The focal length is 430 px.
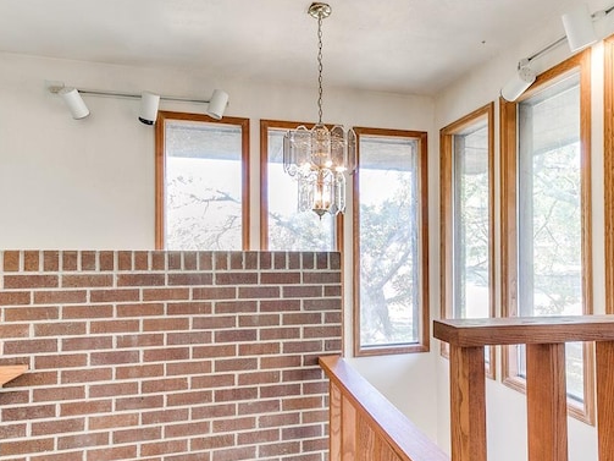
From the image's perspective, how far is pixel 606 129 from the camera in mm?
2117

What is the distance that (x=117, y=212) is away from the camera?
10.4 feet

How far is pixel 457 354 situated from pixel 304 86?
3.11m

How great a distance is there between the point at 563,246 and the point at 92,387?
2543mm

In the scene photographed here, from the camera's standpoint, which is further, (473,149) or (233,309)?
(473,149)

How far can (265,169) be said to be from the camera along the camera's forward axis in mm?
3466

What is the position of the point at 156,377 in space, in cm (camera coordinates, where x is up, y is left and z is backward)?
(-64, 65, -190)

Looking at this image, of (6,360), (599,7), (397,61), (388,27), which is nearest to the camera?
(6,360)

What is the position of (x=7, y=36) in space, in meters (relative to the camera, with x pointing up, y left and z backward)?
(1.23, 1.89, -2.73)

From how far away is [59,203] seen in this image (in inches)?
121

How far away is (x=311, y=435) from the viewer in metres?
2.04

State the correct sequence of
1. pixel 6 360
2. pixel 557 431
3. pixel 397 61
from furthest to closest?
pixel 397 61, pixel 6 360, pixel 557 431

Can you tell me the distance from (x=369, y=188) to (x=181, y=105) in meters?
1.66

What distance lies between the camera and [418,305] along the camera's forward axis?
3.78 meters

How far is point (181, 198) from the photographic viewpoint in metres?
3.33

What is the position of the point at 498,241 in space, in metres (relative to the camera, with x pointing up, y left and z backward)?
(-0.08, -1.32, -2.96)

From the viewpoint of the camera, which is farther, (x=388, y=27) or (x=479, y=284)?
(x=479, y=284)

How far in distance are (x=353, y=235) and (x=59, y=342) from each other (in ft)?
7.70

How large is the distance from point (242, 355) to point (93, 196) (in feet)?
6.20

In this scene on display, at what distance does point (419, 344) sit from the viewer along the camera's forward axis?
3.75m

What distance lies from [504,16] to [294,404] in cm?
240

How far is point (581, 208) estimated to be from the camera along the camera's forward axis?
230 cm

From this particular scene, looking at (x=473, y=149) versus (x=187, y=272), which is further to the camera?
(x=473, y=149)
